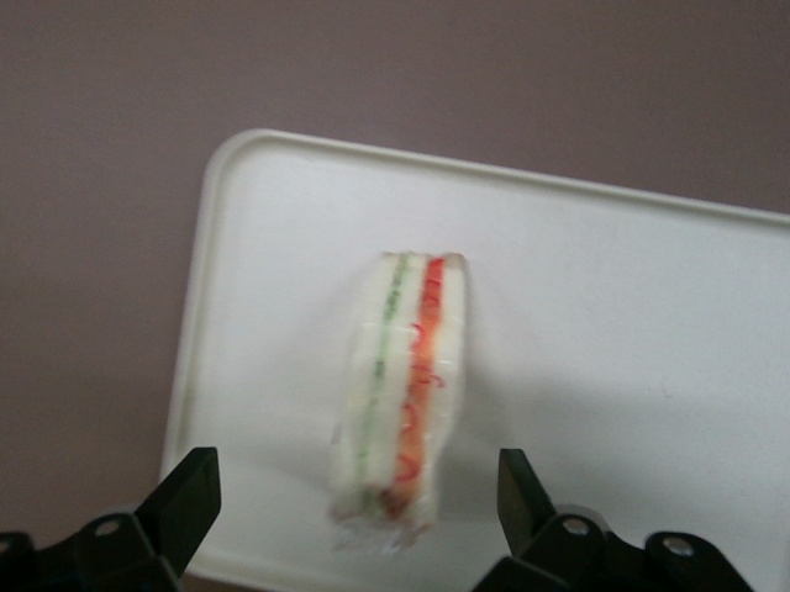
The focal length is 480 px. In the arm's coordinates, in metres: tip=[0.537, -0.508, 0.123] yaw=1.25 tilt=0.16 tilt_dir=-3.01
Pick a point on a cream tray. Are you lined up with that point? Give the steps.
Cream tray: at (617, 334)
Going straight down, the gripper lands at: (377, 421)
Offset right in the picture ≈ 0.130 m
Offset up in the picture ≈ 0.031 m
Picture right, in the arm's axes = (cos(yaw), sin(yaw)) = (cos(1.25), sin(1.25)) = (0.315, 0.949)
Picture up, in the arm's axes = (-sin(yaw), cos(yaw)) = (-0.949, 0.315)
Move = offset right × picture right + offset up × picture up = 0.130 × (0.315, 0.949) + 0.031 × (-0.949, 0.315) = (0.012, 0.133) m
Target = tip + move = (0.537, -0.508) + (0.012, 0.133) = (0.549, -0.375) m
Length of the move = √(0.012² + 0.133²) = 0.134 m
Lined up (within 0.02 m)? 0.134 ≥ 0.02, so no
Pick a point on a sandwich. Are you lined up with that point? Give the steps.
Sandwich: at (401, 389)
Going straight down, the gripper lands at: (377, 421)
Offset right in the picture ≈ 0.010 m
Offset up in the picture ≈ 0.012 m
Picture right, in the arm's axes = (cos(yaw), sin(yaw)) = (cos(1.25), sin(1.25)) = (0.315, 0.949)
Picture up, in the arm's axes = (-sin(yaw), cos(yaw)) = (-0.949, 0.315)
Move = offset right × picture right + offset up × picture up = 0.010 × (0.315, 0.949) + 0.012 × (-0.949, 0.315) = (-0.008, 0.013) m
Target = tip + move = (0.537, -0.508) + (-0.008, 0.013) = (0.529, -0.495) m
Length of the move = √((-0.008)² + 0.013²) = 0.015 m
Lined up (within 0.02 m)? 0.015 < 0.02, so yes
